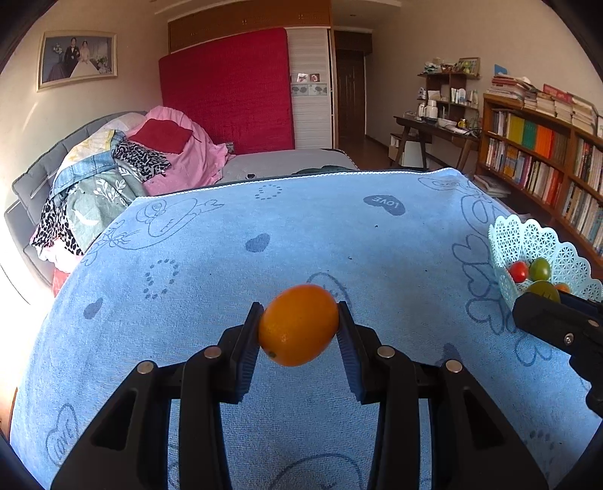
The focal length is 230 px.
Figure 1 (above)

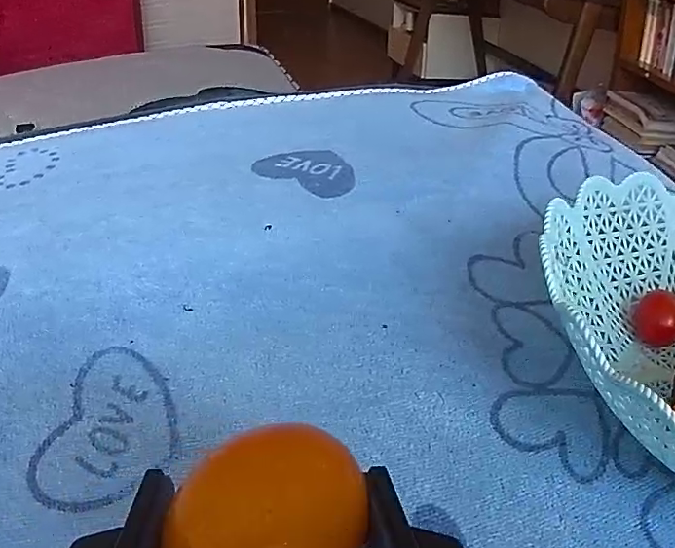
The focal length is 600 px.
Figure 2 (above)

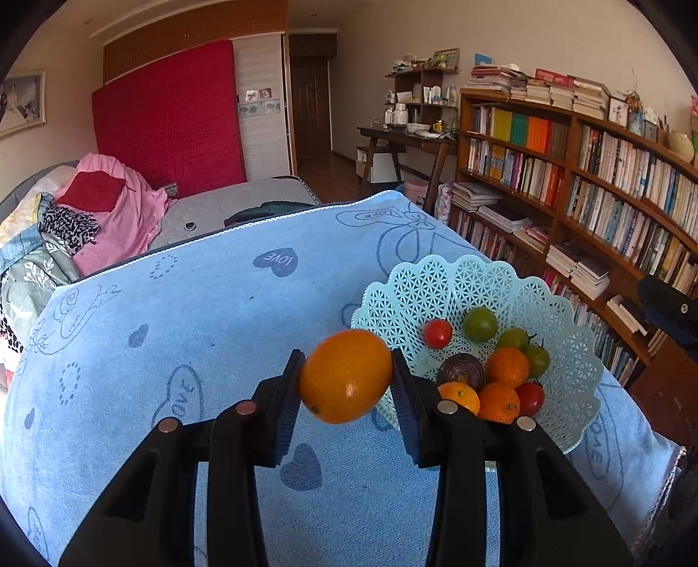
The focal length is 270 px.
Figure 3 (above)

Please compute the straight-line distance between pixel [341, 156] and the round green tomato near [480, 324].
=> 4953 mm
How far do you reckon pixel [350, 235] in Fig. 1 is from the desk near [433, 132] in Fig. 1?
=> 1880 mm
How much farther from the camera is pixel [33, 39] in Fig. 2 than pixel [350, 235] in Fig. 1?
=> 2218 mm
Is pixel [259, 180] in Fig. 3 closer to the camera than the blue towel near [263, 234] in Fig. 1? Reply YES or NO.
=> NO
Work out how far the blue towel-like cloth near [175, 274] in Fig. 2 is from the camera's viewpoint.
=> 293 mm
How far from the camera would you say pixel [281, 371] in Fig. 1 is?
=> 159 mm
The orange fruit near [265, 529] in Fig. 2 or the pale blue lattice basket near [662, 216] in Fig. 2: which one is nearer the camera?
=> the orange fruit
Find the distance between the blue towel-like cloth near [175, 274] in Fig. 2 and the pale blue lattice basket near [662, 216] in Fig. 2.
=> 260 mm
